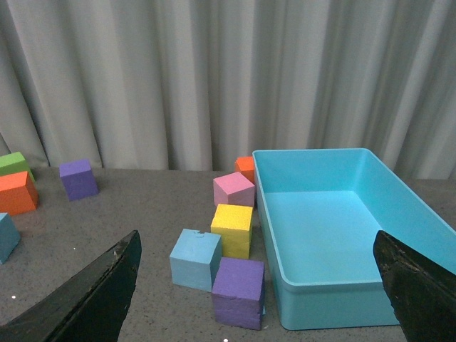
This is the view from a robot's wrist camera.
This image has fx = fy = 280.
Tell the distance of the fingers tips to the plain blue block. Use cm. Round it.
31 cm
